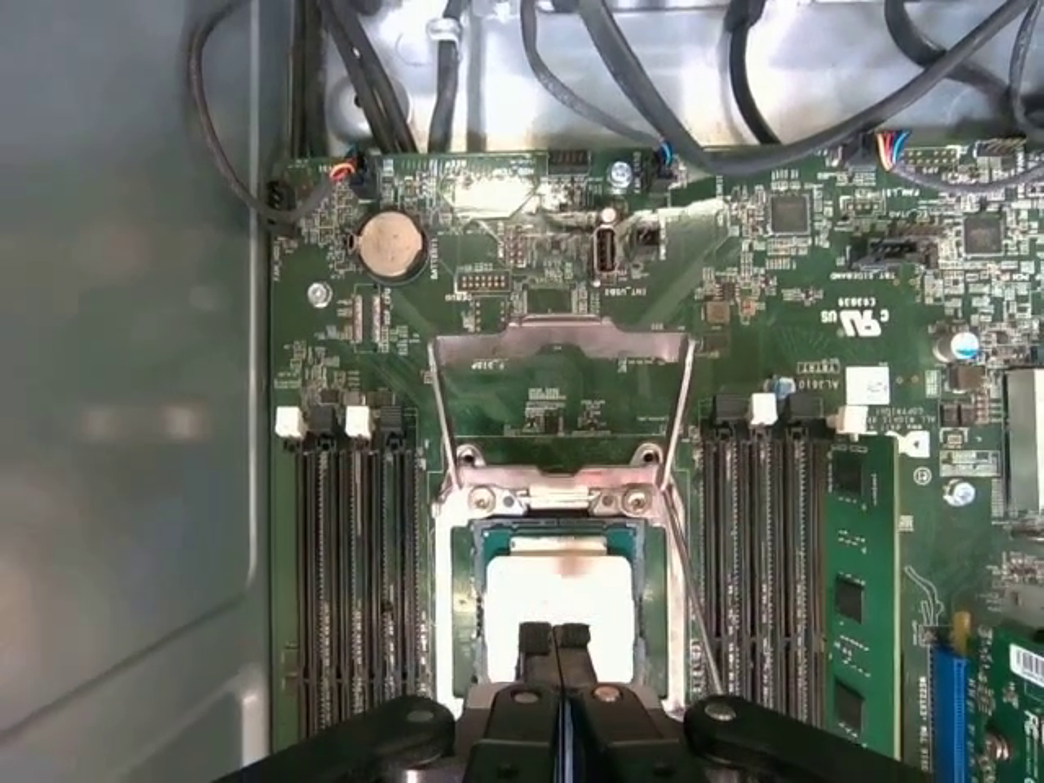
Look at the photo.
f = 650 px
Since the green memory module won't move, the cpu cover near [563, 382] must go to the right in the image to meet it.
If the green memory module were picked up and set down at the round coin battery, it would have traveled across the image to the left.
The way the green memory module must go, vertically in the frame, to land at the cpu cover near [563, 382] is up.
